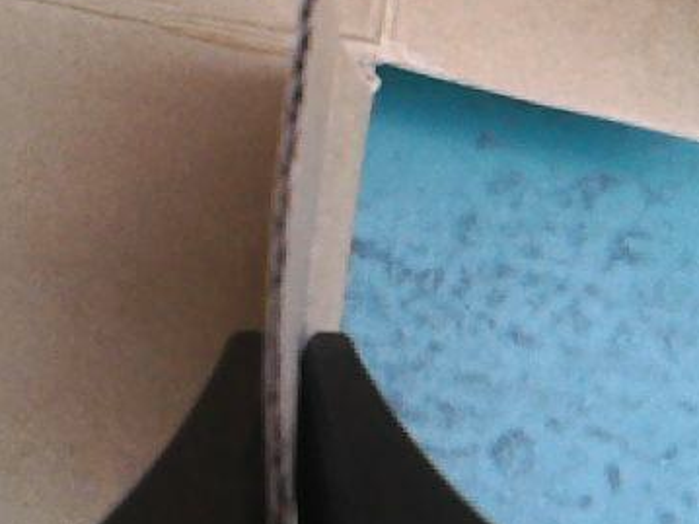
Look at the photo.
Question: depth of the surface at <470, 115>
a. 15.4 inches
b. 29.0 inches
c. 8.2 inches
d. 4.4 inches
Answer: c

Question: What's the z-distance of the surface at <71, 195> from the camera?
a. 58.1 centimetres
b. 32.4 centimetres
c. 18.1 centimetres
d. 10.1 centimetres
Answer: c

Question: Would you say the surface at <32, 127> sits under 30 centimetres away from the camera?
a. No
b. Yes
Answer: b

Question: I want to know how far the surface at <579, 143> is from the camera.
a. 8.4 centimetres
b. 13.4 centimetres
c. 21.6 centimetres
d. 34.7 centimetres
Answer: c

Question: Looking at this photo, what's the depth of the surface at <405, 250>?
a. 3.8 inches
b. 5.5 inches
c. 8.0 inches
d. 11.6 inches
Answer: c

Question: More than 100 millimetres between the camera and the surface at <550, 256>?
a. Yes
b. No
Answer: a

